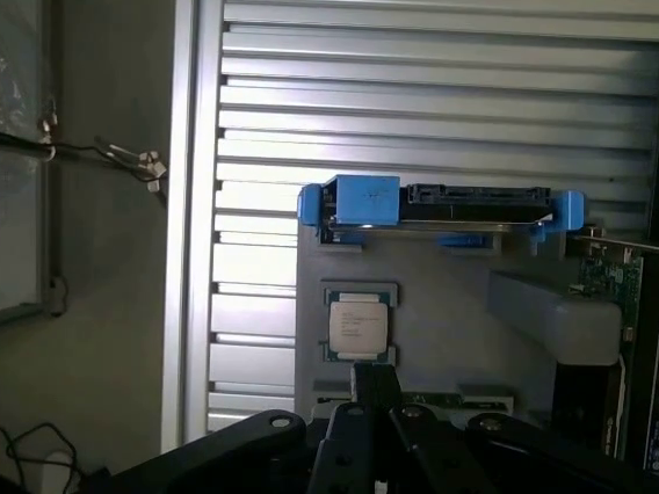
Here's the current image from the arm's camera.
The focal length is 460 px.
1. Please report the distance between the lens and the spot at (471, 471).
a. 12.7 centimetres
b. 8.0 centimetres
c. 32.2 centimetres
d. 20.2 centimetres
b
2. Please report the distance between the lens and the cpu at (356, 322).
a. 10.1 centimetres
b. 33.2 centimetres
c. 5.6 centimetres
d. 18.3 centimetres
b
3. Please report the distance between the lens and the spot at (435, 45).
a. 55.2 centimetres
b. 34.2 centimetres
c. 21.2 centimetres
b
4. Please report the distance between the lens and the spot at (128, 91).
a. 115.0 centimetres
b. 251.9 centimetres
a
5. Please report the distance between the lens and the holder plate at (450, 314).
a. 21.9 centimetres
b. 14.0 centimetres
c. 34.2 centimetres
c
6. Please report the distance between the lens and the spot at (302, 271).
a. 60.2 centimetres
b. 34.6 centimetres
b
